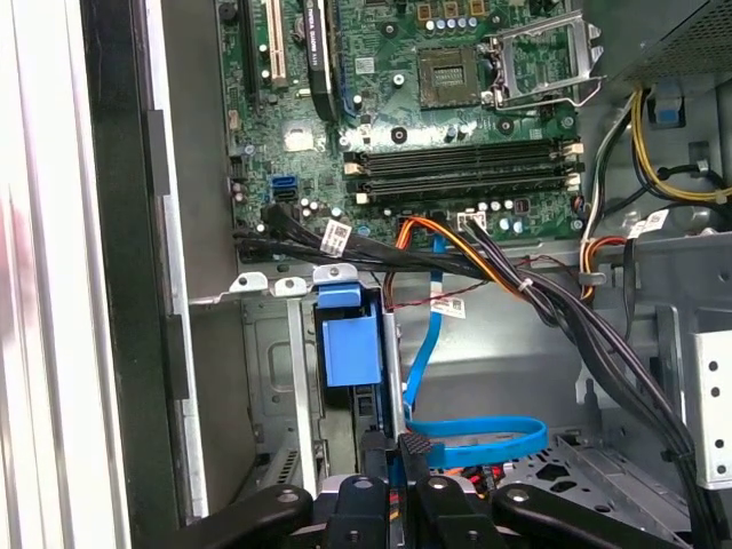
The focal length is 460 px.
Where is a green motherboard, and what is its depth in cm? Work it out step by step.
Location: (405, 140)
Opposite edges: (225, 121), (574, 121)
Apparent span = 574 − 225 = 349 px
True span ≈ 24.5 cm
Distance = focal length × true span ÷ apparent span = 460 × 24.5 ÷ 349 = 32.3 cm
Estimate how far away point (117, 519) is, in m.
0.165
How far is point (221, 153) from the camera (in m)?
0.301
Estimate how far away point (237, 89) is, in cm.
32.0
